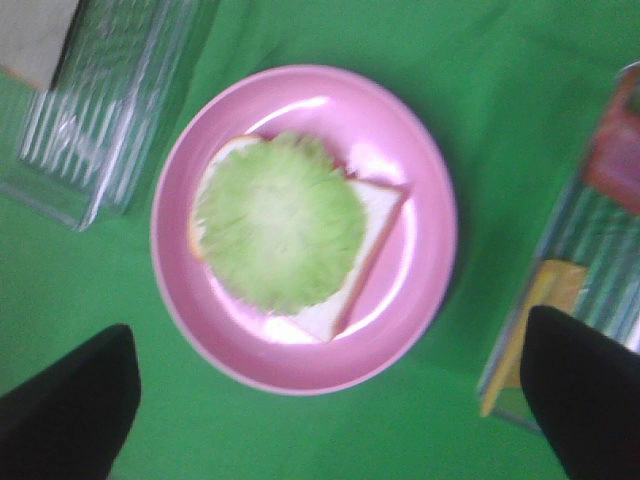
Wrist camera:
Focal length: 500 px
[request] To reach the bread slice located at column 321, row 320, which vertical direction in the picture must the plate located at column 374, row 135 travel?
A) up B) down
[reply] B) down
[request] what move in the camera's directions, left/right, up/down and forward/back, gets the green cloth located at column 507, row 80 to where the plate located at column 374, row 135 is?
A) left by 8.0 cm, down by 3.1 cm and forward by 1.7 cm B) right by 8.0 cm, up by 3.1 cm and forward by 1.7 cm C) left by 8.0 cm, up by 3.1 cm and forward by 1.7 cm D) right by 8.0 cm, down by 3.1 cm and forward by 1.7 cm
[reply] A) left by 8.0 cm, down by 3.1 cm and forward by 1.7 cm
[request] Which side is the green cloth located at column 507, row 80 on compared to the bread slice in the image, right or left?
A) right B) left
[reply] A) right
[request] Would the fingertips end up short of the bread slice if the gripper moved forward exactly 30 cm?
A) No B) Yes
[reply] A) No
